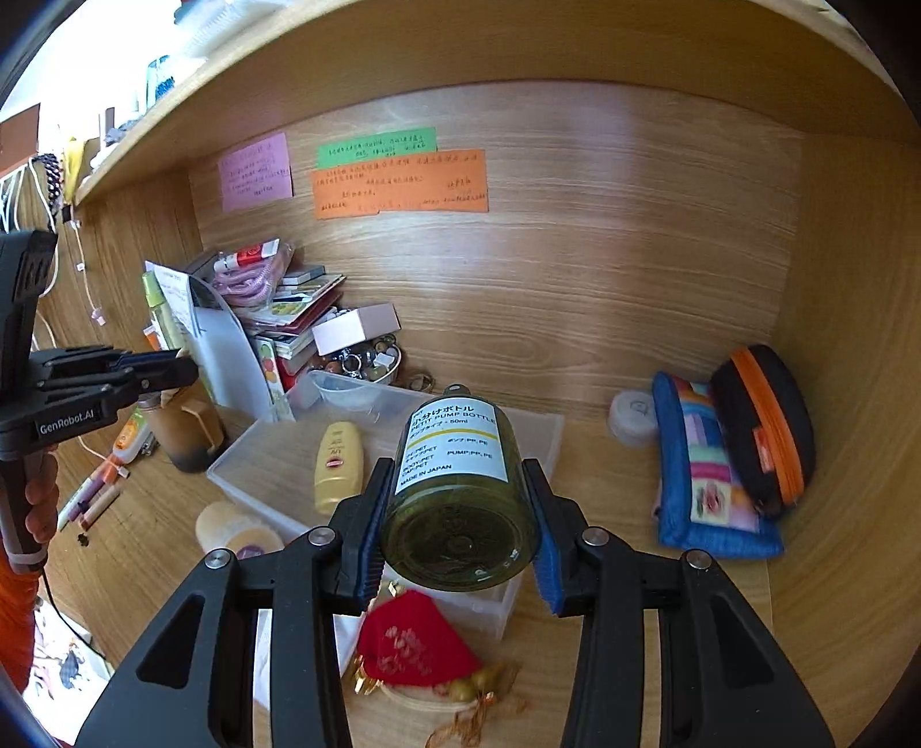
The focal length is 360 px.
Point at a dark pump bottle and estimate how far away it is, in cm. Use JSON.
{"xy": [459, 523], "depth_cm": 8.2}
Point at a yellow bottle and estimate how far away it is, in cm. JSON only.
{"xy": [337, 476], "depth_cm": 29.2}
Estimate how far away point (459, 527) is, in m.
0.08
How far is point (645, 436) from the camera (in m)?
0.32
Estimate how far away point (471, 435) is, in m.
0.10
